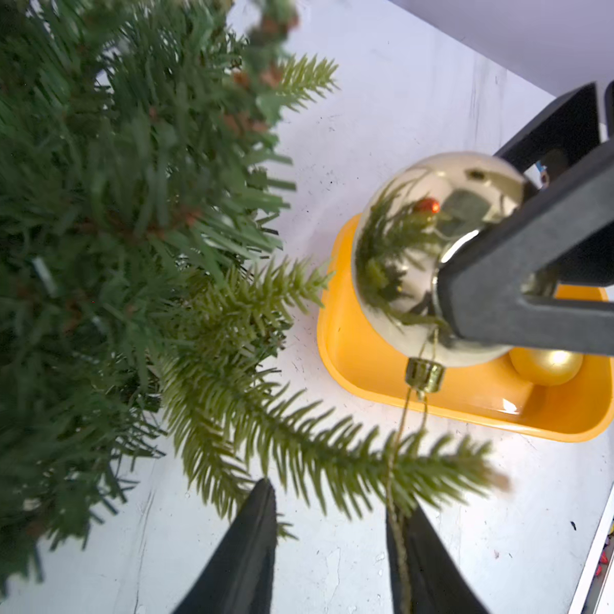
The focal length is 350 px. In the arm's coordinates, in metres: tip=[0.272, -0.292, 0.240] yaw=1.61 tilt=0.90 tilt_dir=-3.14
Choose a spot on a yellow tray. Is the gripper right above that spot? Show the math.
Yellow tray: pixel (485, 395)
Going straight down, the gripper lands at: (337, 497)
Error right in the image ≈ 0.155 m
Error up in the image ≈ 0.069 m
Image right, in the arm's axes = (cos(yaw), sin(yaw)) = (cos(1.61), sin(1.61)) = (-0.039, 0.999)
Image up, in the arm's axes = (-sin(yaw), cos(yaw)) = (-0.999, -0.039)
Move = error right × image right + error up × image up = 0.155 × (-0.039, 0.999) + 0.069 × (-0.999, -0.039) = (-0.075, 0.152) m
Target = tip + move = (0.272, -0.292) + (-0.075, 0.152) = (0.197, -0.140) m
Distance to move = √((-0.075)² + 0.152²) = 0.169 m
Lined up (within 0.02 m)? 0.169 ≥ 0.02, so no
